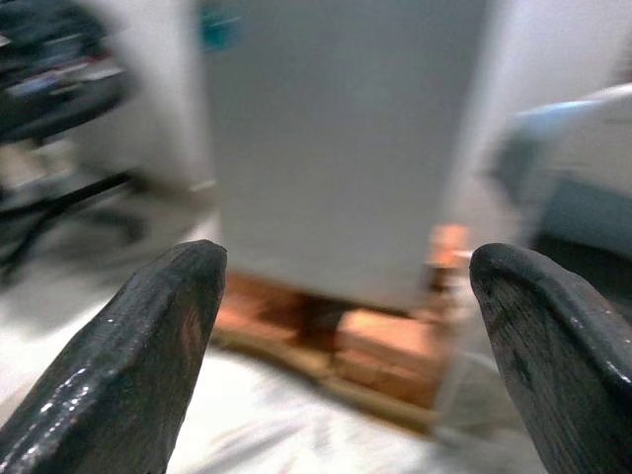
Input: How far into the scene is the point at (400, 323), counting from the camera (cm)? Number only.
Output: 81.5
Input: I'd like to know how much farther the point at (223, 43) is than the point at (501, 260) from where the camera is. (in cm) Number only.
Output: 51.0
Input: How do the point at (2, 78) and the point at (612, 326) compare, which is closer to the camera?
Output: point at (612, 326)
